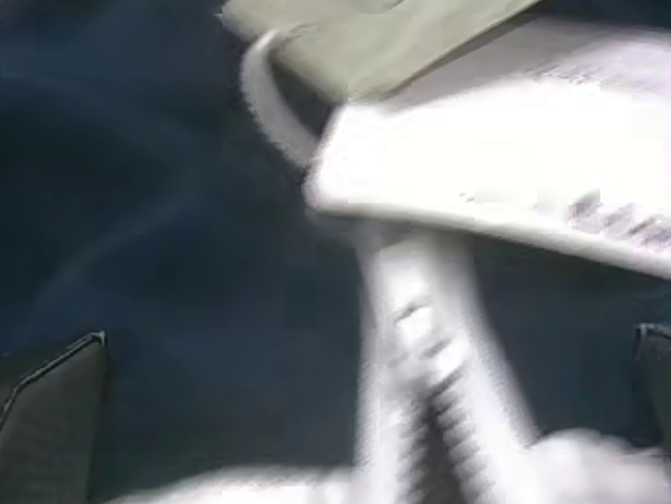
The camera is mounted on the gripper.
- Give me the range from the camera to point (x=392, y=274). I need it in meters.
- Approximately 0.111 m.
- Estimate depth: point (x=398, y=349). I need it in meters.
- 0.106 m.
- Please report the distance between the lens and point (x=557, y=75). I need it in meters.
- 0.132 m from the camera.
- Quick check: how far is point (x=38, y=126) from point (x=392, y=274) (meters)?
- Somewhere around 0.058 m.
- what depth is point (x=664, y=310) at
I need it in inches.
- It's about 4.3 in away.
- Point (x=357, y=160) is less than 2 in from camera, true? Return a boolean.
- false
